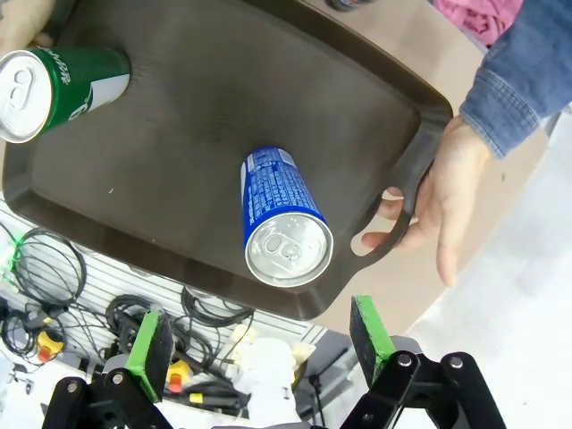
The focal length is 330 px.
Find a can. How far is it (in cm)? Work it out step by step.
Position in the image: (289, 239)
Edges: (243, 218), (322, 214)
Apparent size = √((322 − 243)² + (218 − 214)²) = 79 px
Real size ≈ 4.6 cm
Depth = focal length × real size ÷ apparent size = 330 × 4.6 ÷ 79 = 19.2 cm
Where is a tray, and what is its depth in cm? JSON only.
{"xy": [136, 179], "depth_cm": 28.2}
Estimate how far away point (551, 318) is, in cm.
104.7
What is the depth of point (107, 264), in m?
0.689
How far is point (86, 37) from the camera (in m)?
0.210
